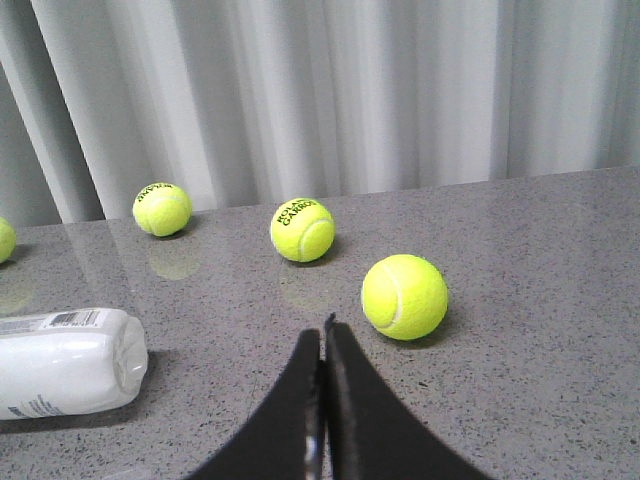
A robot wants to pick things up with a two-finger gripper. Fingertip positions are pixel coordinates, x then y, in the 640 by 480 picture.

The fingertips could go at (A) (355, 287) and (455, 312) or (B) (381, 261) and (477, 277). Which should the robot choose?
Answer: A

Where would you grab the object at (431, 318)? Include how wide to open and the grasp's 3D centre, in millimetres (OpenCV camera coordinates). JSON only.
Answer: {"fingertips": [[352, 292], [457, 309]], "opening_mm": 84, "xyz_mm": [67, 56, 386]}

